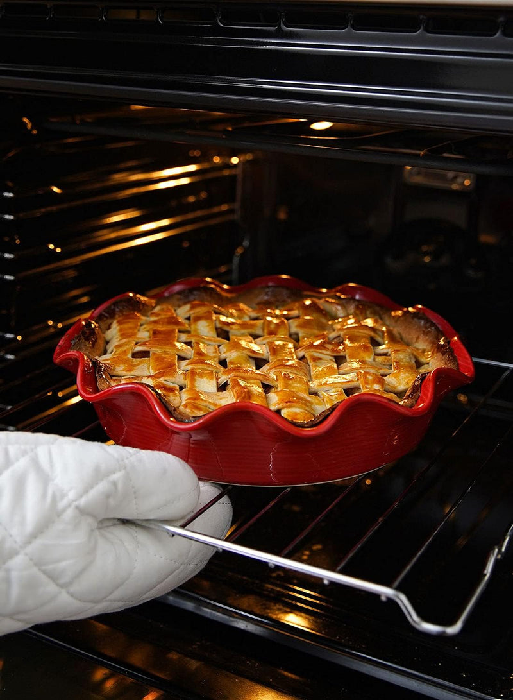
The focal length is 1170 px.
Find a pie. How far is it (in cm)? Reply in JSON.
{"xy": [261, 348], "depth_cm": 75.1}
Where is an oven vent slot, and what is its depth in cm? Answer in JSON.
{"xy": [462, 25], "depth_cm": 76.7}
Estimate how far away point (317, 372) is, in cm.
72.1
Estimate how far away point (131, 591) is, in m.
0.582
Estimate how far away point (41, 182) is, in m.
0.782
